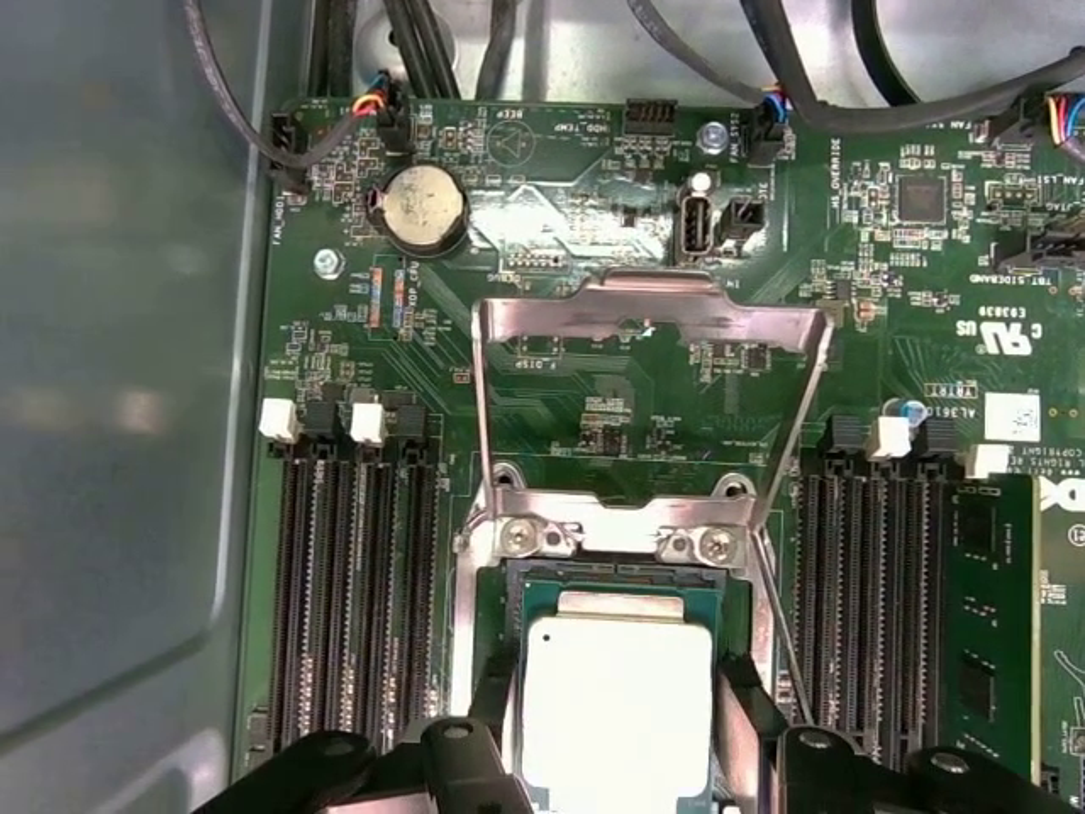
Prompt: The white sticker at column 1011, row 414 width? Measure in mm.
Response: Somewhere near 13 mm.

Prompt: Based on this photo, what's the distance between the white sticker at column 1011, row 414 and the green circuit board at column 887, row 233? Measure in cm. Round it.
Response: I'd say 5 cm.

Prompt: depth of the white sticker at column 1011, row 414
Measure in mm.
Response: It's 160 mm away.

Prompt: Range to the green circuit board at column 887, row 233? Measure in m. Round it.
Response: The green circuit board at column 887, row 233 sits about 0.16 m away.

